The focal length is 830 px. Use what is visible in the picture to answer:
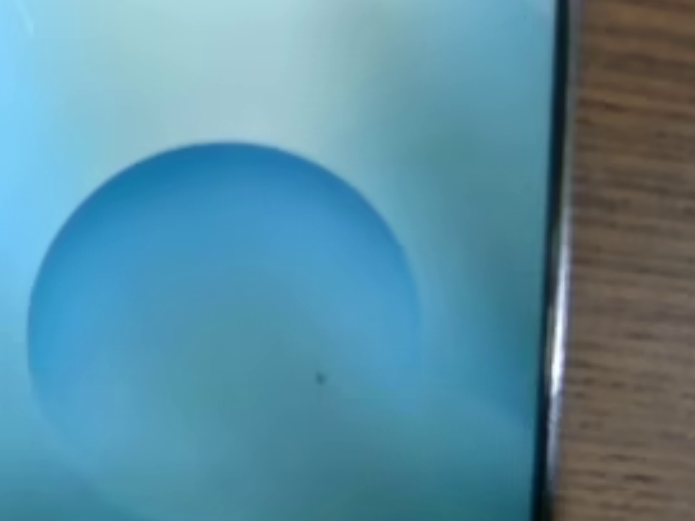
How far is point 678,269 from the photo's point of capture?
0.11m

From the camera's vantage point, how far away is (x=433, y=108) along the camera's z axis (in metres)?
0.09

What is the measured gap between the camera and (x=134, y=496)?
0.286 ft

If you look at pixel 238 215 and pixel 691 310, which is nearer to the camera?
pixel 238 215

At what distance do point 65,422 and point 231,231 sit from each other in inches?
1.07

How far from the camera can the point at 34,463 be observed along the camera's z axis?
8.4 centimetres

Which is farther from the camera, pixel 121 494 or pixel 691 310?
pixel 691 310

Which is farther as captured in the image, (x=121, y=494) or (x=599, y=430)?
(x=599, y=430)

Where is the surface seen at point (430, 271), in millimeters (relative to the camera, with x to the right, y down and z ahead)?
(8, 1, 90)

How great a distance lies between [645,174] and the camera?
10.4 cm

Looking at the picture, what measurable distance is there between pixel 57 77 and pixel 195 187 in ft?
0.06

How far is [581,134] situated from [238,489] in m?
0.06

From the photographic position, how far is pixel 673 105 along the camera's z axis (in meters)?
0.10

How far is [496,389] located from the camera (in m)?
0.09

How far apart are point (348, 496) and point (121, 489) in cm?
2.5

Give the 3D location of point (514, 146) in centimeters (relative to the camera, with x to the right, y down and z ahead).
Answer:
(1.7, -1.2, 9.0)

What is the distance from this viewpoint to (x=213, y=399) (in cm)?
8.7

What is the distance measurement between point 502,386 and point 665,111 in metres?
0.04

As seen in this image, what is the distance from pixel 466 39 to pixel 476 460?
0.148ft

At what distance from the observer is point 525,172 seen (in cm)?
9.1

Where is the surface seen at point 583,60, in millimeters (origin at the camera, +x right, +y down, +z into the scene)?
(26, -22, 99)
